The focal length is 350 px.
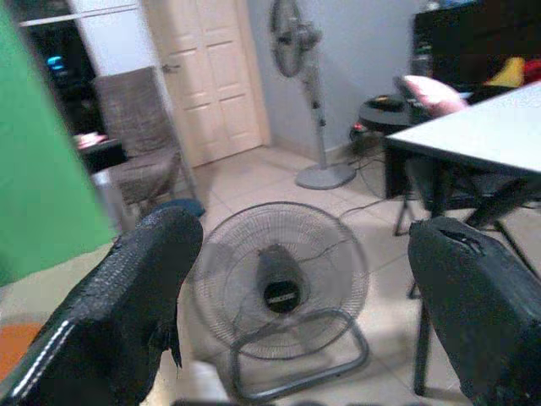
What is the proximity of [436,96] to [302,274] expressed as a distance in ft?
1.913

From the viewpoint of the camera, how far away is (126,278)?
64 millimetres

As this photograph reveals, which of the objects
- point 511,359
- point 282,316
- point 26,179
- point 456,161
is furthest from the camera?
point 282,316

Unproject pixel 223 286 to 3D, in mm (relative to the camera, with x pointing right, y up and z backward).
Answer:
(-119, -202, -856)

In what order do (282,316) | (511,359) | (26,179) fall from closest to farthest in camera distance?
(511,359), (26,179), (282,316)

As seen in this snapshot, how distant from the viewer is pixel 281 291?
818 mm

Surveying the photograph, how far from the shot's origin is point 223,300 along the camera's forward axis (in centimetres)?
87.4

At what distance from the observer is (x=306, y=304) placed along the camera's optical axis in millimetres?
849

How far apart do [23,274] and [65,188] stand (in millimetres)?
117

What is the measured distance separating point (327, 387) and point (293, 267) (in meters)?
0.319

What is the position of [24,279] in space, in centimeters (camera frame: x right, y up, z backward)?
(-29.3, -8.8, -40.9)

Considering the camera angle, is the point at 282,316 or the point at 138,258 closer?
the point at 138,258

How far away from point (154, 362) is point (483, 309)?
0.221 ft

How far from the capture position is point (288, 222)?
858 millimetres

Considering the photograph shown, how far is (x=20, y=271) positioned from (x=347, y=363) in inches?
30.73

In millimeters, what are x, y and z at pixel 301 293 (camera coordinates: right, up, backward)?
(69, -209, -819)

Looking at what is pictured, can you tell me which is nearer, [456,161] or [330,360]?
[456,161]

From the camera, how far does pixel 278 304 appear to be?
2.662 feet

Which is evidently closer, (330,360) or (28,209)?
(28,209)

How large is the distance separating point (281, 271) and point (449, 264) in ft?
2.565

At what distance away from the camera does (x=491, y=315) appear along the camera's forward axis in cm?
6.5

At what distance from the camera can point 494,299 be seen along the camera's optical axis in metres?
0.064

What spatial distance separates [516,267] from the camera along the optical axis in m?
0.066
